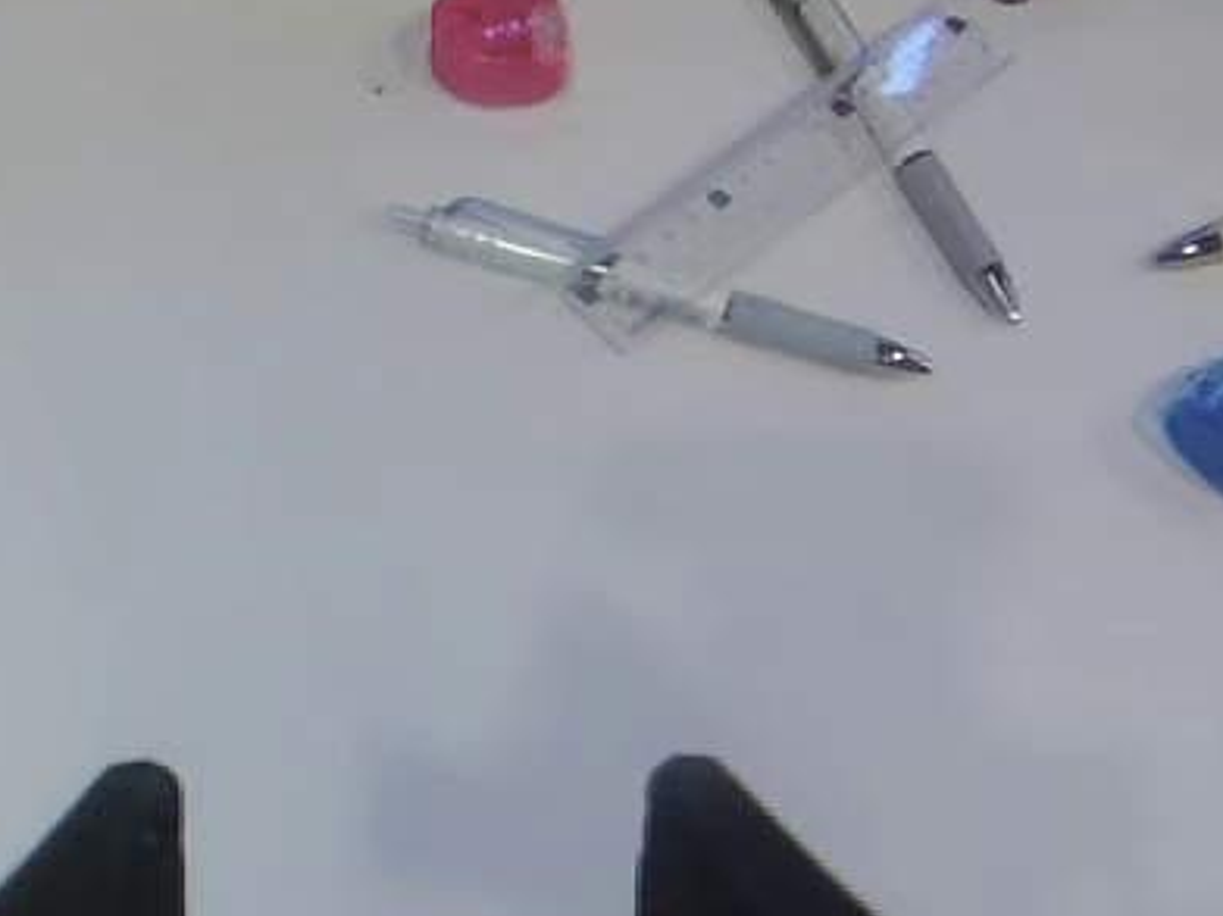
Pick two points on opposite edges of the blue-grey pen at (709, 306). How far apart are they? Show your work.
Real size: about 14.6 cm
Endpoints: (400, 206), (918, 375)
Size in the image = sqrt((918 - 400)^2 + (375 - 206)^2) = 545 px
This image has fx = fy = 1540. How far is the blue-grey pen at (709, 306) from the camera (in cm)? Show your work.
Depth = focal length * real size / size in the image = 1540 * 14.6 / 545 = 41.3 cm
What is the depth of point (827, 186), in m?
0.42
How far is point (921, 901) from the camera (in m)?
0.34
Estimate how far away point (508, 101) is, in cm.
44.6
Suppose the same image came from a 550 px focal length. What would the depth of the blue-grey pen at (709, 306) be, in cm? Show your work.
Depth = focal length * real size / size in the image = 550 * 14.6 / 545 = 14.7 cm
